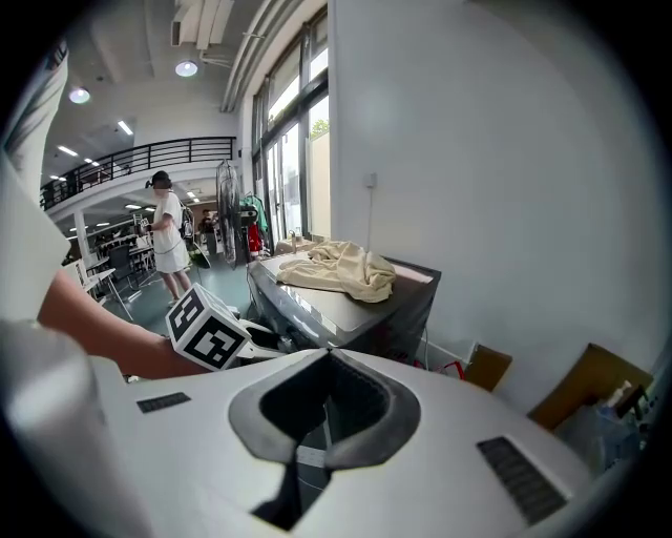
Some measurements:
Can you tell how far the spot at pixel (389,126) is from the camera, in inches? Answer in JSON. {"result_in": 27.1}
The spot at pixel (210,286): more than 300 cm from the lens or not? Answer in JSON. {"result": false}
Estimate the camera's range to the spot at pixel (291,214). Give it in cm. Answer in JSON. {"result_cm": 244.7}
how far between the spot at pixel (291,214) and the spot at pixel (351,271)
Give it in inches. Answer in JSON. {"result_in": 92.2}
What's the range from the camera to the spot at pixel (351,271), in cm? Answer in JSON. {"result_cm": 40.9}
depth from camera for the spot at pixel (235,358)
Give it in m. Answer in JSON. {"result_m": 0.164}
